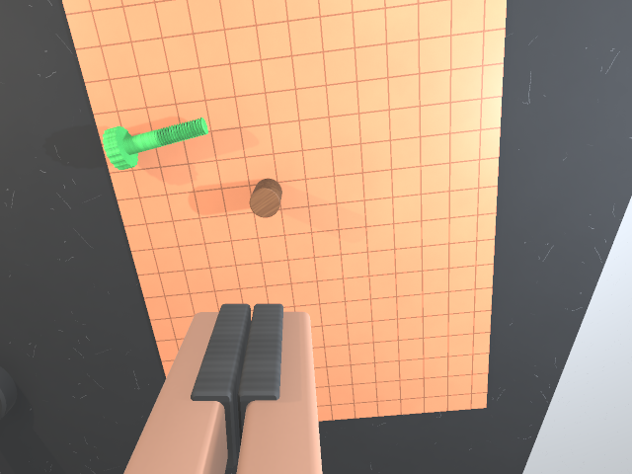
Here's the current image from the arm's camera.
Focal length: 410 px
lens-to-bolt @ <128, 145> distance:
0.368 m
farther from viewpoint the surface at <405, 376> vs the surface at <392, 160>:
The surface at <405, 376>
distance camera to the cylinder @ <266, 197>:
0.373 m
